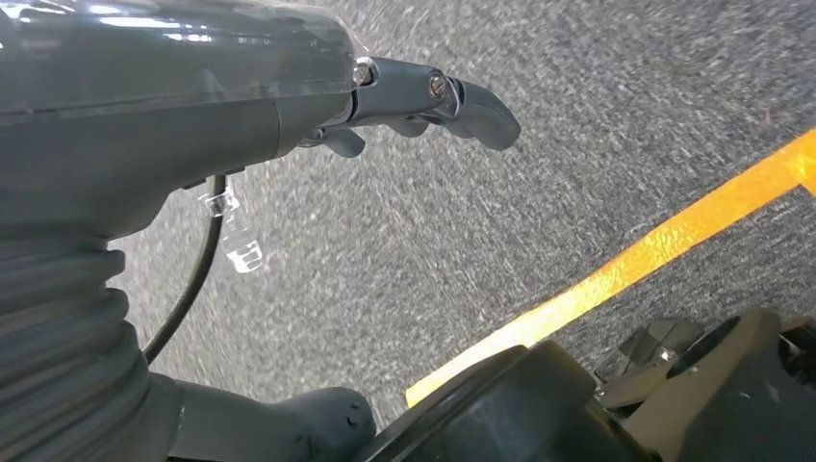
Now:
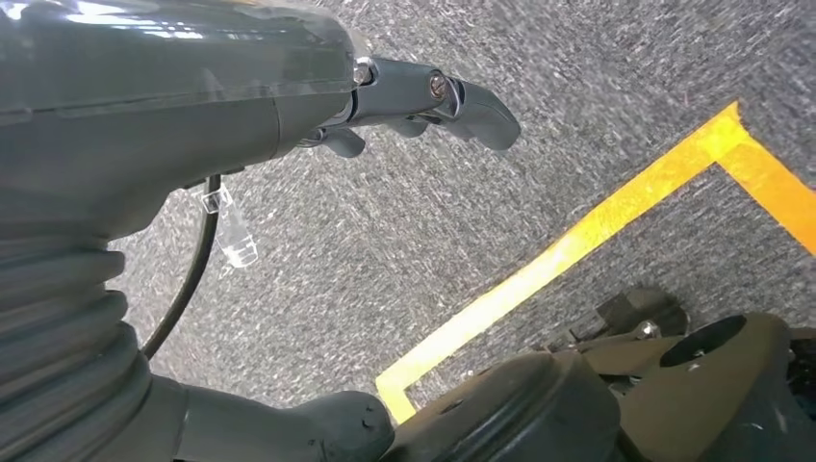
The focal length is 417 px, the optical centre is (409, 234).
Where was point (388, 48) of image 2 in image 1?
[446, 56]
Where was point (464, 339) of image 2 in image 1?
hidden
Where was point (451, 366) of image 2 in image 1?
hidden
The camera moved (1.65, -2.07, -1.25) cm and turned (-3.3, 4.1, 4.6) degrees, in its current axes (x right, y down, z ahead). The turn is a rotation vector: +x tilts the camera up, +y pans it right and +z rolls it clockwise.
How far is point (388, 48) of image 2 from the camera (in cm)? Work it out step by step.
Same point in image 1: (446, 56)
Lens distortion: small
Without the rotation = (446, 56) rotated by (3.3, -4.1, -4.6) degrees = (401, 26)
Parallax in y = 26 - 48 = -22 px
Pixels from centre = 26 - 234 = -208 px
Depth = (focal length * move down - pixels from centre * move ahead) / parallax = (417 * (-2.07) - (-208) * (-1.25)) / (-22) = (-863.19 - 260) / (-22) = -1123.19 / (-22) = 51.1 cm
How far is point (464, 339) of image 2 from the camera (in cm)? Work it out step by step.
Same point in image 1: hidden, so can't triangulate
Depth: about 48.9 cm
